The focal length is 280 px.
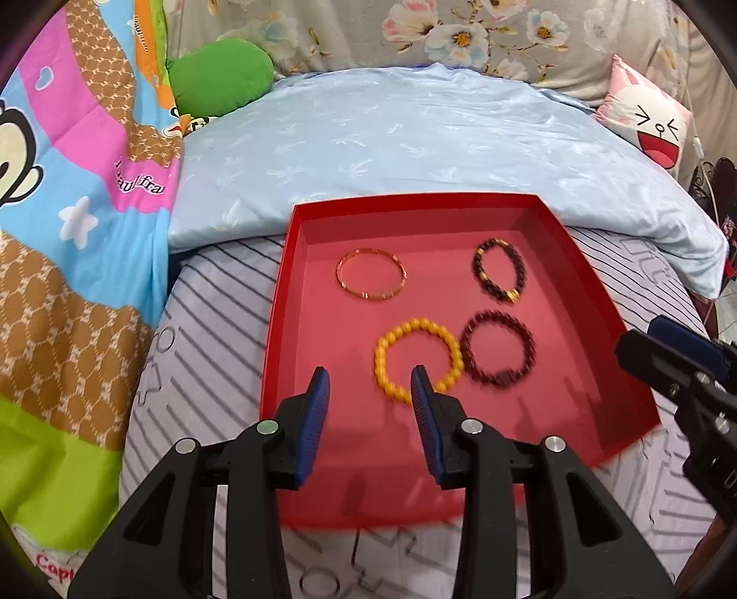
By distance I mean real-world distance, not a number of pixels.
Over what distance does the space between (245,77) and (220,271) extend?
70.8 cm

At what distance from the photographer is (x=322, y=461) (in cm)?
15.4

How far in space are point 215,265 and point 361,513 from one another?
0.265m

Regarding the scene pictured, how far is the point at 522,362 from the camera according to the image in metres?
0.185

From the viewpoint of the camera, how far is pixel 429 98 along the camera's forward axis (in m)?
0.503

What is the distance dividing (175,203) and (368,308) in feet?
0.945

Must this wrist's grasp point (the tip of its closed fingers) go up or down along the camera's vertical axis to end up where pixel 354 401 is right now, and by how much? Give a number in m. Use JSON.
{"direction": "down", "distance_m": 0.033}

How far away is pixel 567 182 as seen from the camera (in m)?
0.283

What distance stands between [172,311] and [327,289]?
162mm

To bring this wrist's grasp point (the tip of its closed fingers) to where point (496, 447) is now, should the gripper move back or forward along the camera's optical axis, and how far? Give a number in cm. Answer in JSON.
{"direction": "back", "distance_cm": 6.6}

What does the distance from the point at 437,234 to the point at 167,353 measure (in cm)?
28.0

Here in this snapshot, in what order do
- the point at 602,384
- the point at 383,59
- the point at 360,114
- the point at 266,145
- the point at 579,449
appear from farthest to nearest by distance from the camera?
the point at 383,59, the point at 360,114, the point at 266,145, the point at 602,384, the point at 579,449

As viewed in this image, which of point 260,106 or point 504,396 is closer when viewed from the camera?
point 504,396

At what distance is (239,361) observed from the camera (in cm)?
20.2

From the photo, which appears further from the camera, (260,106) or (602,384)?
(260,106)

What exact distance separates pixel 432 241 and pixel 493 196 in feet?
0.248

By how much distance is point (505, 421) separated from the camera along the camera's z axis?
0.526ft

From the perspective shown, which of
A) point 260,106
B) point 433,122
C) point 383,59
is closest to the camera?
point 433,122

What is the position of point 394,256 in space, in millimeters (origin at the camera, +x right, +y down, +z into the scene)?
(23, -38, 253)

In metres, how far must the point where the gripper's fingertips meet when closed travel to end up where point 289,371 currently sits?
0.077

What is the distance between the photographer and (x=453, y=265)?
0.809ft

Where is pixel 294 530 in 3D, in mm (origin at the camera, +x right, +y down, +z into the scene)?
(-46, 143, 127)

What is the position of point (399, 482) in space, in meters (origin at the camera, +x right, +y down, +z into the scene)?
(0.019, 0.109, 0.144)

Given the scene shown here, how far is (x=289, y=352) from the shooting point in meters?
0.187

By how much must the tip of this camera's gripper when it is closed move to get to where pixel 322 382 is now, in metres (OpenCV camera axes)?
(-0.018, -0.002, -0.023)

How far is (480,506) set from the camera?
0.046 metres

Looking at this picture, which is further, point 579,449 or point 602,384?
point 602,384
